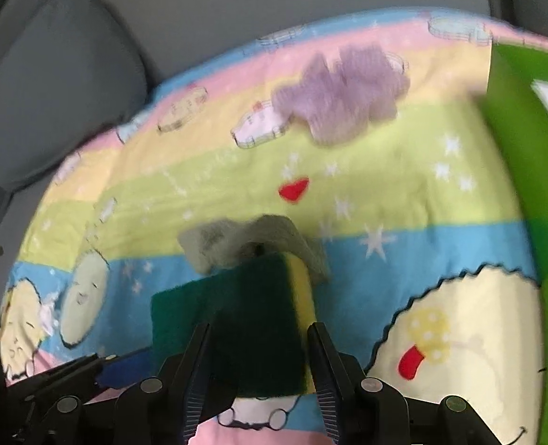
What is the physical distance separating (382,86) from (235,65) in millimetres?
325

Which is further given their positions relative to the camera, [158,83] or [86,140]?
[158,83]

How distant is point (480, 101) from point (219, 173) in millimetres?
259

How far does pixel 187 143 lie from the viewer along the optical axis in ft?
1.115

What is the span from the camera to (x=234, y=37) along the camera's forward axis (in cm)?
48.5

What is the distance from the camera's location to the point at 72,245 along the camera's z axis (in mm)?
362

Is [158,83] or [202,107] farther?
[158,83]

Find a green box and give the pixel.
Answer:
[547,264]

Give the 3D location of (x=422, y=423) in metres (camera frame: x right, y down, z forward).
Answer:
(0.043, 0.055, 0.060)

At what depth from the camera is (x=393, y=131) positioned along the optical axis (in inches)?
8.50

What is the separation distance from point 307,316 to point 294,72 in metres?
0.317

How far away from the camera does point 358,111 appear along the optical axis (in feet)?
0.679

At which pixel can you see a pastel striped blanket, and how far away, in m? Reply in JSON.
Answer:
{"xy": [216, 160], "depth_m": 0.290}

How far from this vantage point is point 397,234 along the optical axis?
0.576 ft

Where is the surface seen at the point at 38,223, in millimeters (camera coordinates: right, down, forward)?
(-415, -13, 393)

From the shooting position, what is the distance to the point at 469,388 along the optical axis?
0.111 metres

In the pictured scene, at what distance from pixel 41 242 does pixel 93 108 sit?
0.266 meters

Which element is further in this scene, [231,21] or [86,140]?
[86,140]

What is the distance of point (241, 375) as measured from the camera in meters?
0.113
